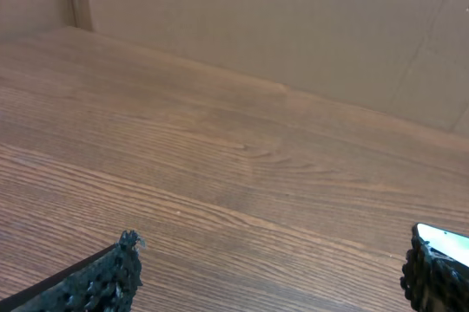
how much do we shift the wrist sideways to center the fingers on the phone
I need it in m.
right 0.214 m
gripper pushed 0.074 m where it points... still short of the phone? Write 1 for yes and 0 for no.
1
